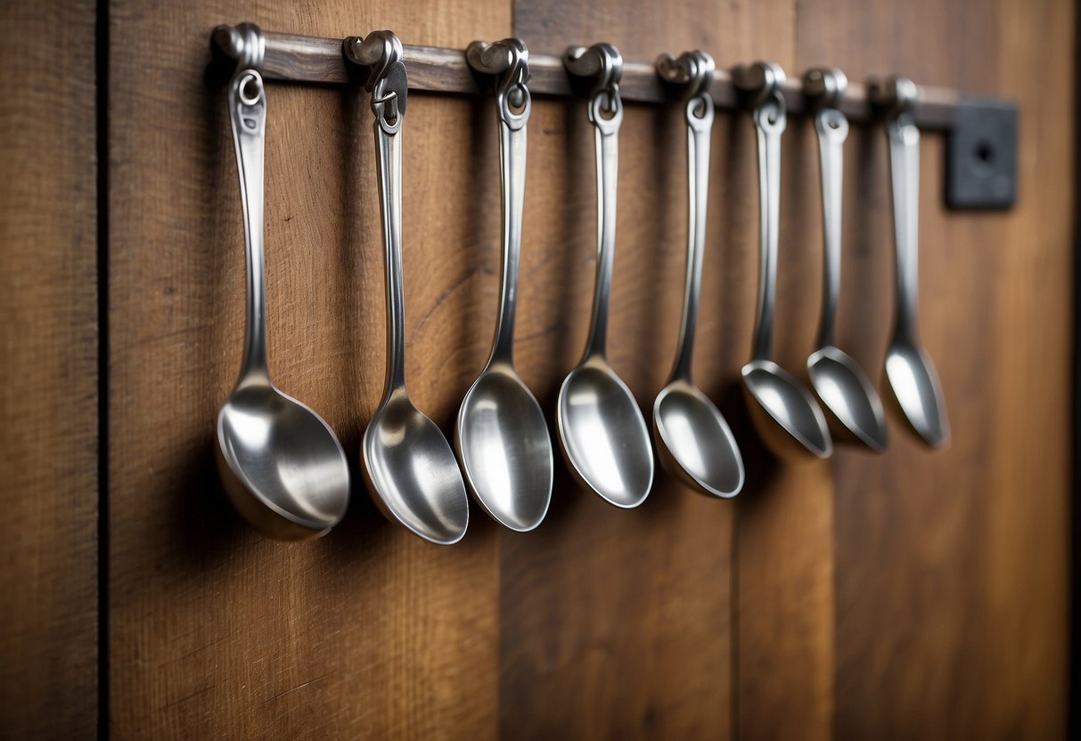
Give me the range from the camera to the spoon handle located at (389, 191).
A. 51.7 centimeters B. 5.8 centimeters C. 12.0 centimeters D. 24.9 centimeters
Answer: A
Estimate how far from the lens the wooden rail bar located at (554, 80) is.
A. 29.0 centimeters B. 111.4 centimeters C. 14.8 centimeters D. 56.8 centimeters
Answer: D
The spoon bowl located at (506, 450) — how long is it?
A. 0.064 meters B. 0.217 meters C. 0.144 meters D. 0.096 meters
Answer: A
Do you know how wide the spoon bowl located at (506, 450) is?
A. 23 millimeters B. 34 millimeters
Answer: B
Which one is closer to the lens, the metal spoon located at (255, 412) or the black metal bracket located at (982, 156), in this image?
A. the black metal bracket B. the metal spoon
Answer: B
